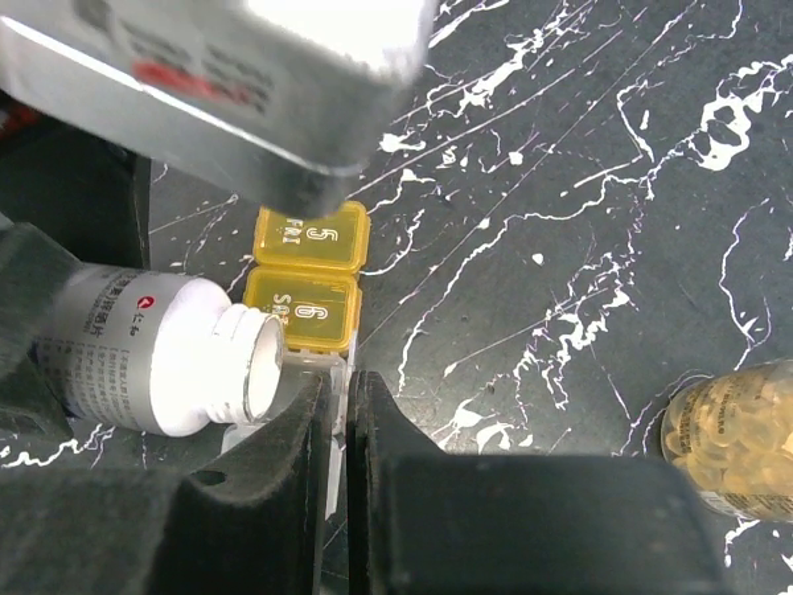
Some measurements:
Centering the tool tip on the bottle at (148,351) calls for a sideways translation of 0.053 meters left.
